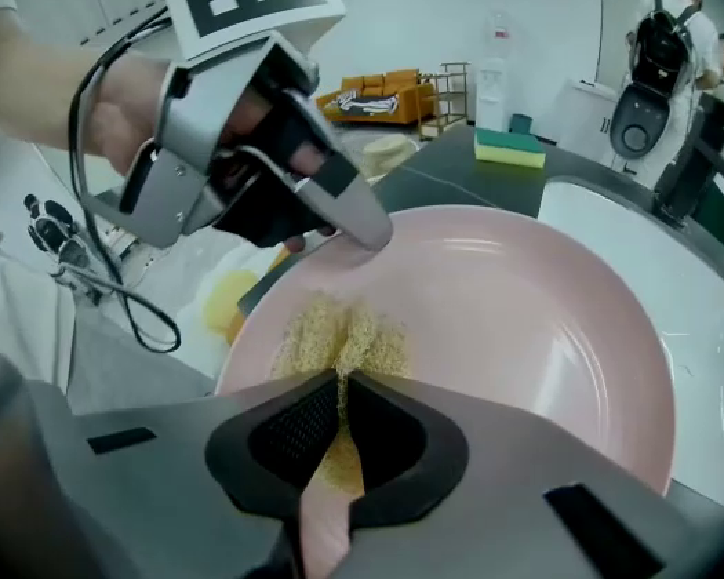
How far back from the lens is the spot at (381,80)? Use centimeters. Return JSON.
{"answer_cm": 187.0}
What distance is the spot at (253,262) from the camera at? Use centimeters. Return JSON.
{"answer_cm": 103.3}
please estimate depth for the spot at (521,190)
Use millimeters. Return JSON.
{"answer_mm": 181}
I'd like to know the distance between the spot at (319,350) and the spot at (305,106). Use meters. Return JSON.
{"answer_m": 0.124}
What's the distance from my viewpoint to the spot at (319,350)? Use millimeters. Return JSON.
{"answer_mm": 119}
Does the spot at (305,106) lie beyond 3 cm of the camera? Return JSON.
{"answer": true}
